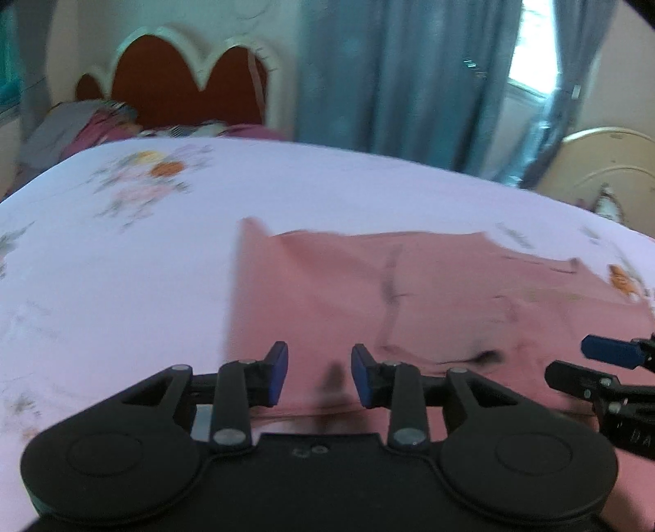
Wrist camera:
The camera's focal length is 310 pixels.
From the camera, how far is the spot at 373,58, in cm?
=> About 96.2 cm from the camera.
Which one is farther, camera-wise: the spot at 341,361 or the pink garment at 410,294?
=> Probably the pink garment at 410,294.
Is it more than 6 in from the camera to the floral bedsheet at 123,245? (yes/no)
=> Yes.
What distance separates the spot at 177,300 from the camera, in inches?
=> I'd say 9.0 in.
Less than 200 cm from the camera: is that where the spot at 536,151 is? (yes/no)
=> Yes.
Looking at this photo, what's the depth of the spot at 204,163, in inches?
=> The spot at 204,163 sits about 16.3 in away.
